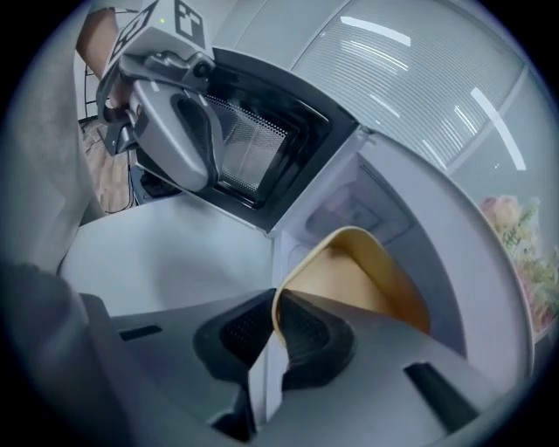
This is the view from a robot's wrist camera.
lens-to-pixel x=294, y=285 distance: 12.7 cm
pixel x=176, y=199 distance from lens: 21.8 cm
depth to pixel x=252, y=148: 17.1 cm
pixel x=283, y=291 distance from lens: 10.2 cm
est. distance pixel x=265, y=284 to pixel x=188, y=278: 12.5 cm
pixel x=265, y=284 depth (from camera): 21.8 cm
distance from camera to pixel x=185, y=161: 7.3 cm
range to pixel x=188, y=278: 16.1 cm
